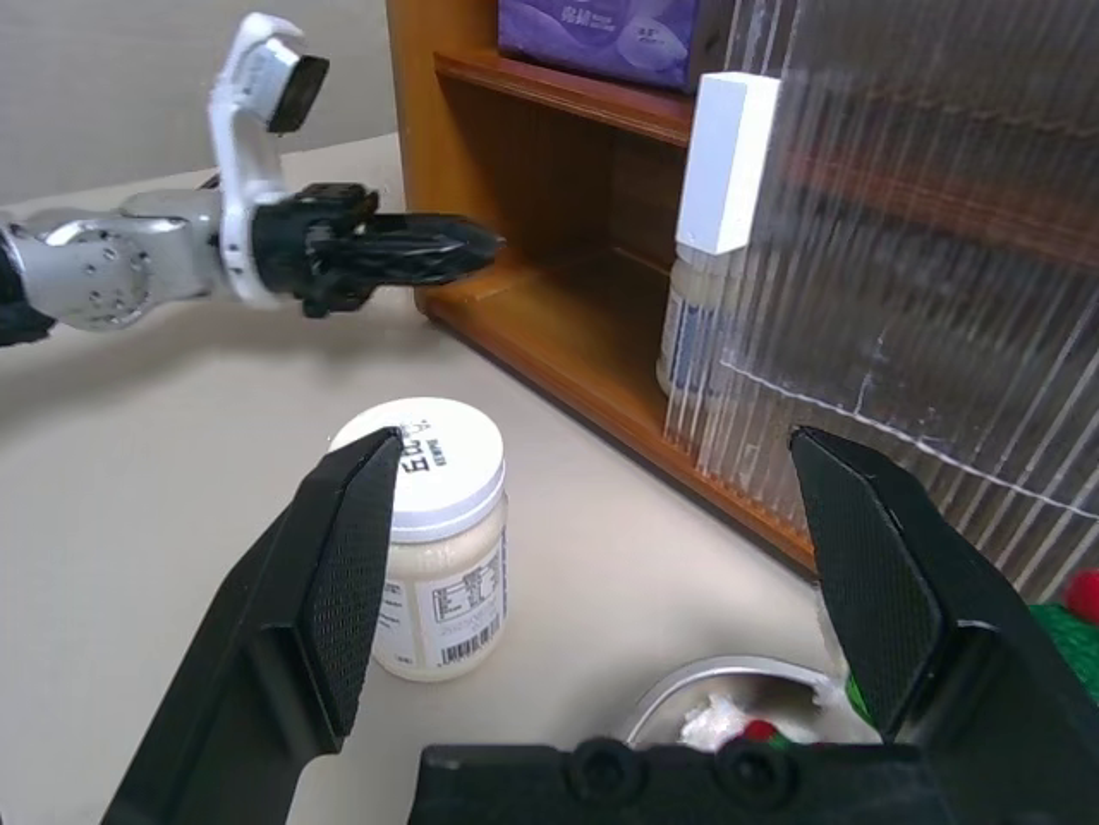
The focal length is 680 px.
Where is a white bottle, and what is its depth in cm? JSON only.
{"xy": [443, 600], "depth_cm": 22.4}
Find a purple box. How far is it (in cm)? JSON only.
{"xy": [643, 42], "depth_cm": 30.5}
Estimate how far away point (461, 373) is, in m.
0.415
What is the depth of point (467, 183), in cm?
41.4
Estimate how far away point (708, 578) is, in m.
0.296
